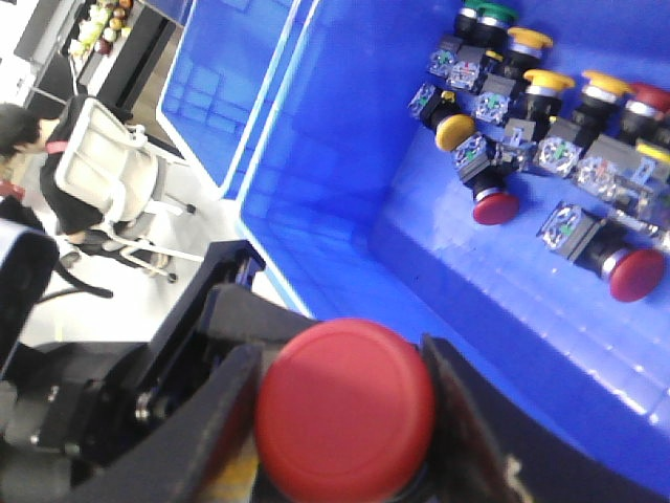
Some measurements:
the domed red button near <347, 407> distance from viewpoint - 9.6 cm
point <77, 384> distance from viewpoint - 15.4 cm
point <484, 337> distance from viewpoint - 41.4 cm
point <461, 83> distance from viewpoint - 44.4 cm
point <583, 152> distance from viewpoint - 34.1 cm
